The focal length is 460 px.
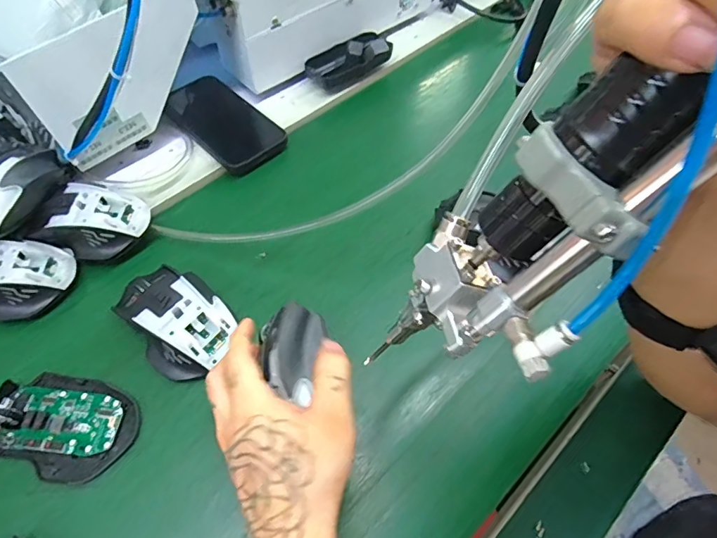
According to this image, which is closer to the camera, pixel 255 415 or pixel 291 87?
pixel 255 415

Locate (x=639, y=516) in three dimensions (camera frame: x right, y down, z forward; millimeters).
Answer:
(262, 232, 447)

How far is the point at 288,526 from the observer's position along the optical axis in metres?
0.238

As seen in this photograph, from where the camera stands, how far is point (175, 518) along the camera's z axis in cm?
31.6

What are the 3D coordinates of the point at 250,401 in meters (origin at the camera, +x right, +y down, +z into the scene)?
(-0.064, 0.078, 0.271)

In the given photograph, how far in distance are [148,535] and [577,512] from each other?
29.4cm

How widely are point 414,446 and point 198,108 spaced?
0.556 meters

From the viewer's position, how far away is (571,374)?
1.121ft

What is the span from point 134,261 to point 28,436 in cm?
17.1

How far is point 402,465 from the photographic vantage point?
34.4cm

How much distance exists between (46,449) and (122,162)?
302mm

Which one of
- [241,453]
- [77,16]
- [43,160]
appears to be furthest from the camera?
[77,16]

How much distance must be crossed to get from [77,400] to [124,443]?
0.174ft

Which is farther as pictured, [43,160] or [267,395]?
[43,160]

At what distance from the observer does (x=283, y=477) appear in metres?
0.248

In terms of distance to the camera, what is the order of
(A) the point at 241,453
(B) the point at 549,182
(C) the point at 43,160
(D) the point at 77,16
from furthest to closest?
(D) the point at 77,16, (C) the point at 43,160, (A) the point at 241,453, (B) the point at 549,182

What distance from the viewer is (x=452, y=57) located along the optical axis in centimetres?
68.1

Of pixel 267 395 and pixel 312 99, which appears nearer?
pixel 267 395

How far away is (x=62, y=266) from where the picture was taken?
0.405 meters

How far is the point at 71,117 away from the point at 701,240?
476mm

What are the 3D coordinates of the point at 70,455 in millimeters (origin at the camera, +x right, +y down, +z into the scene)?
(-215, 139, 333)

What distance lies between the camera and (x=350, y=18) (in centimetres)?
56.8

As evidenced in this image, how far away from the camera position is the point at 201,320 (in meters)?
0.370
